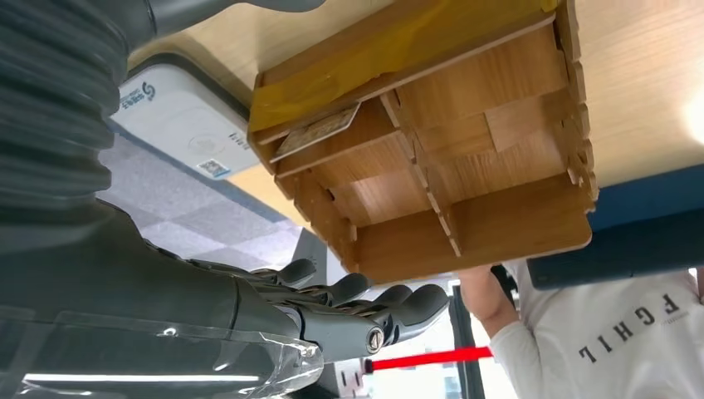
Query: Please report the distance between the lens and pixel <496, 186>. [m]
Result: 0.287m
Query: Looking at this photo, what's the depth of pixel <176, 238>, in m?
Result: 2.226m
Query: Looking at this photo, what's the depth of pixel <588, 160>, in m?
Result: 0.210m
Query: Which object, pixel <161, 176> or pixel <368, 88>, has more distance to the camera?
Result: pixel <161, 176>
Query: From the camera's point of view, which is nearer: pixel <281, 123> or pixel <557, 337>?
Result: pixel <281, 123>
